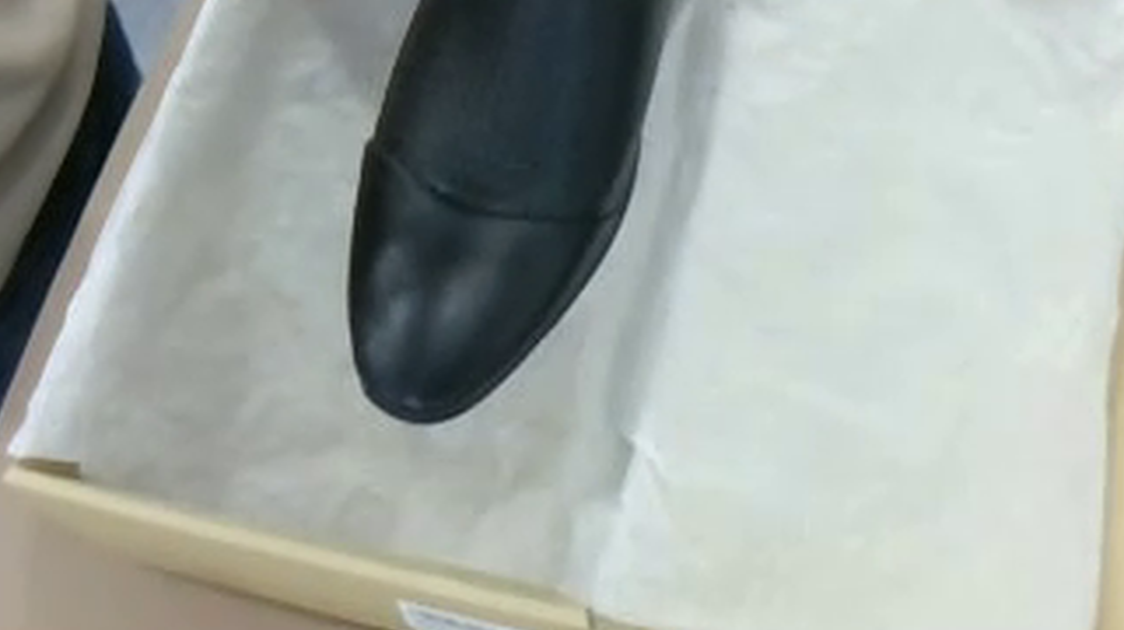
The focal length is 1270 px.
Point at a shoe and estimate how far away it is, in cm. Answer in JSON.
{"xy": [498, 162], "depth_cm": 36.6}
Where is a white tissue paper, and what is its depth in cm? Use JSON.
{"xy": [803, 449], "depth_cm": 41.6}
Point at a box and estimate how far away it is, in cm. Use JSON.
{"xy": [484, 617], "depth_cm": 39.5}
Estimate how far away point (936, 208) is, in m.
0.469
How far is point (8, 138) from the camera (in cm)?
68.7
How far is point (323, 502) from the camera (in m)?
0.533
